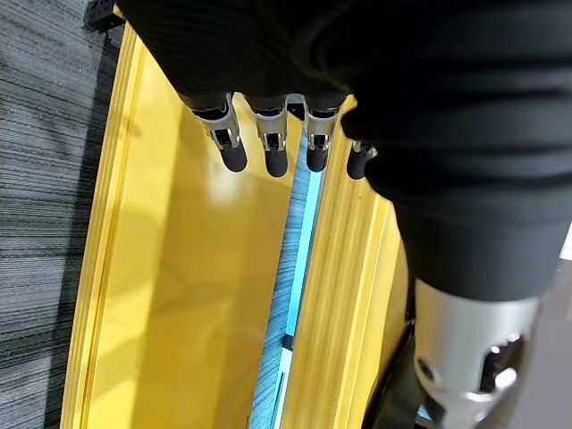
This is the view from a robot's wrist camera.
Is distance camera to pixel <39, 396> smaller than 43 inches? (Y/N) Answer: Y
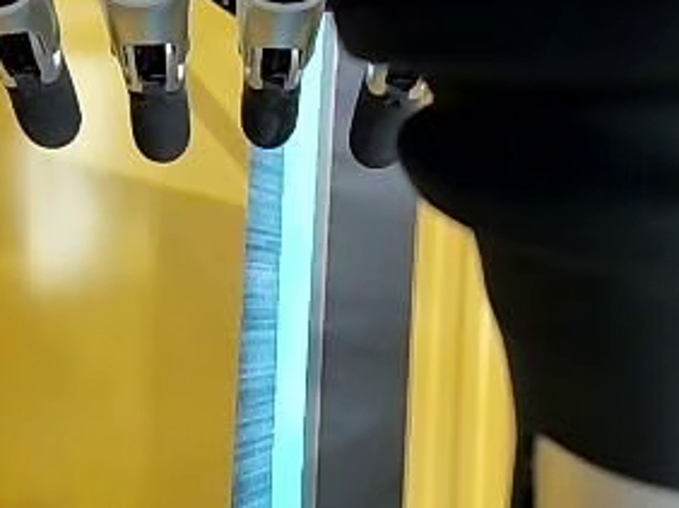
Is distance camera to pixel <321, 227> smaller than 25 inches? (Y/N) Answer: N
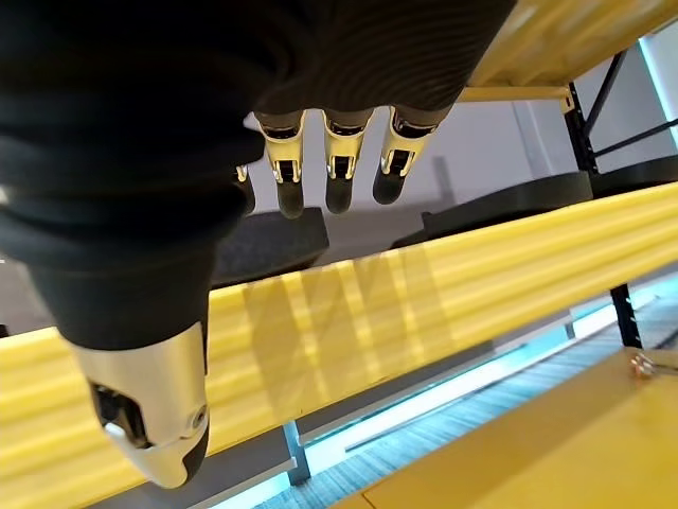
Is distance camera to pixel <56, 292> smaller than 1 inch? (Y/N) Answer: N
